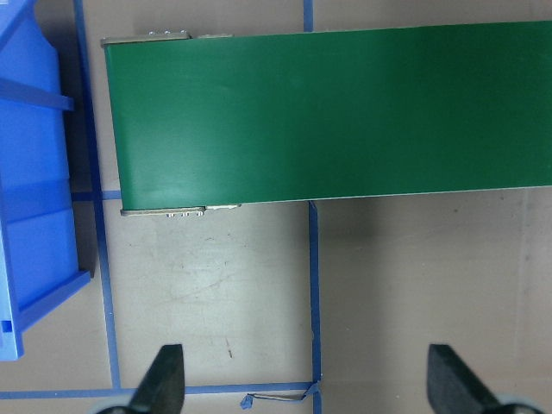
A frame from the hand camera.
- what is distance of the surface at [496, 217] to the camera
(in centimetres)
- 45 cm
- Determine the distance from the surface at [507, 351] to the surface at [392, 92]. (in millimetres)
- 343 mm
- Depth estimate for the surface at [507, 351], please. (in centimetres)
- 48 cm
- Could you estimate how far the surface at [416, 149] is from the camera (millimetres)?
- 374 mm
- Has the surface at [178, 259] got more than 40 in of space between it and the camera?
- No
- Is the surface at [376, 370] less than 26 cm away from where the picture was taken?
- No
